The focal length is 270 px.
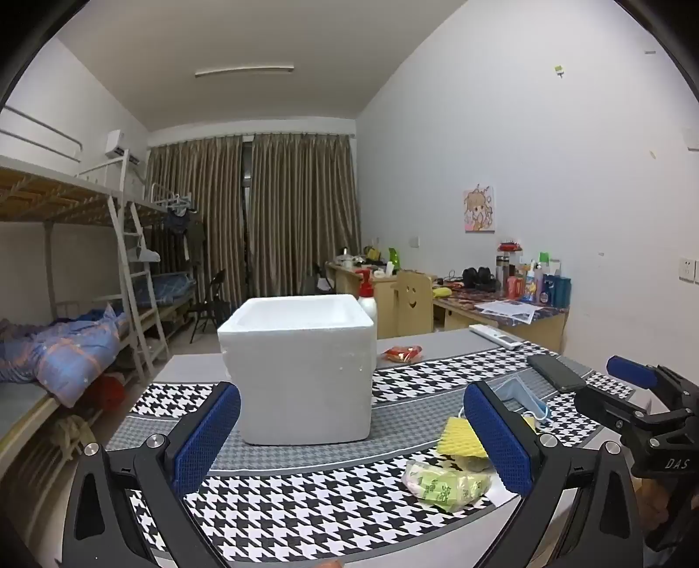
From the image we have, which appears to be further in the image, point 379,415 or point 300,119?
point 300,119

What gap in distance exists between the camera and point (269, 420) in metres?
0.29

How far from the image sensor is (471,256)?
5.703 feet

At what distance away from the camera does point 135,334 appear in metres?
1.53

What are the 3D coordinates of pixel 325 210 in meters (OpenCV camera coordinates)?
(-0.388, -1.402, 3.842)

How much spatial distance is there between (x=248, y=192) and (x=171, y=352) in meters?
2.55

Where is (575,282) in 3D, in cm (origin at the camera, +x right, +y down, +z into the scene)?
(108.4, -10.4, 96.7)

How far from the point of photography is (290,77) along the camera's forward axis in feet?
7.79

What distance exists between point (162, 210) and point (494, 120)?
303.8 centimetres

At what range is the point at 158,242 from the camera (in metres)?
3.18

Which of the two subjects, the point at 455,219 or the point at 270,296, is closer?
the point at 455,219

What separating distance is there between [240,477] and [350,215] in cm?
401.8

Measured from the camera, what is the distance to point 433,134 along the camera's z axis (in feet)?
6.27

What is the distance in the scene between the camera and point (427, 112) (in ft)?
6.25

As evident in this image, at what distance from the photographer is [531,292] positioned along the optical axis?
1133mm

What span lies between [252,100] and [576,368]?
4212 mm

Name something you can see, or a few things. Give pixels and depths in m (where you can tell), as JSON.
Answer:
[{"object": "green-printed plastic packet", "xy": [446, 481], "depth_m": 0.216}, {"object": "yellow foam net", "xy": [459, 441]}, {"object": "white foam box", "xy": [302, 372], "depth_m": 0.286}, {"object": "black phone", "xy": [555, 372], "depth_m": 0.423}, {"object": "red snack packet", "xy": [402, 352], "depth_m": 0.564}, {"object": "blue face mask", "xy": [520, 393], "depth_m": 0.357}]

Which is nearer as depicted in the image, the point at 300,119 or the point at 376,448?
the point at 376,448
